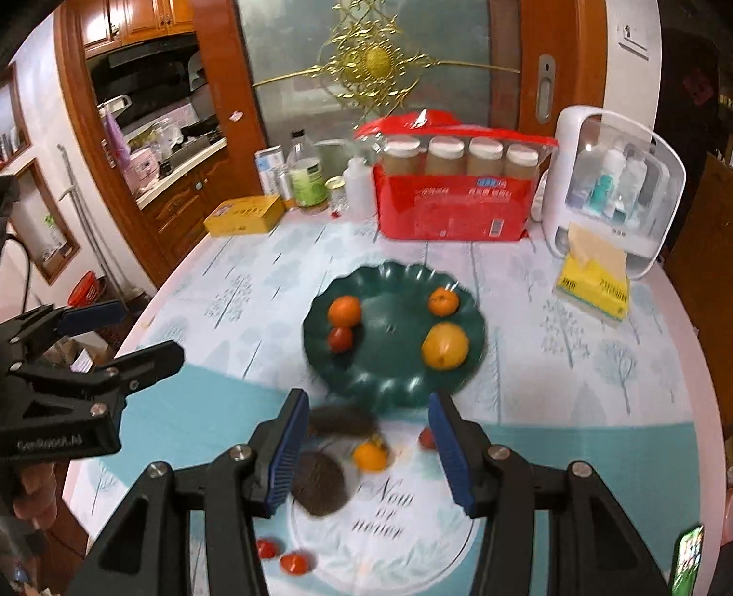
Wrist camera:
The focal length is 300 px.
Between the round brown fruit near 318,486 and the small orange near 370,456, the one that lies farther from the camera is the small orange.
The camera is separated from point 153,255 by 111.6 centimetres.
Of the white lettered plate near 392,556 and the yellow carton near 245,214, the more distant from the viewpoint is the yellow carton.
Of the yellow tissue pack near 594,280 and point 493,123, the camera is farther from point 493,123.
